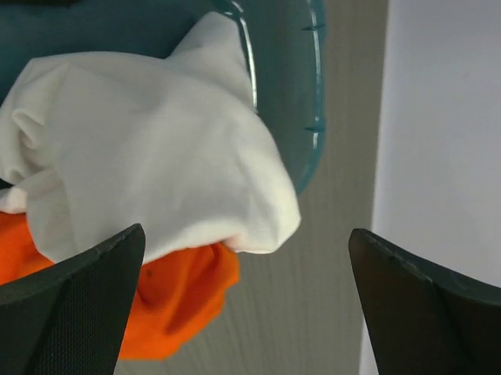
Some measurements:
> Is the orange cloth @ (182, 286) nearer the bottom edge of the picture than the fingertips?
Yes
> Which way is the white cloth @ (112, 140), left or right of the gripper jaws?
Left
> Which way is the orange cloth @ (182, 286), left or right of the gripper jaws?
Left
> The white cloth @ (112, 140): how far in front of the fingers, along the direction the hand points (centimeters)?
6.8 cm
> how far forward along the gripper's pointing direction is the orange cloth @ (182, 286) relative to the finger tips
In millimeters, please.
7 mm
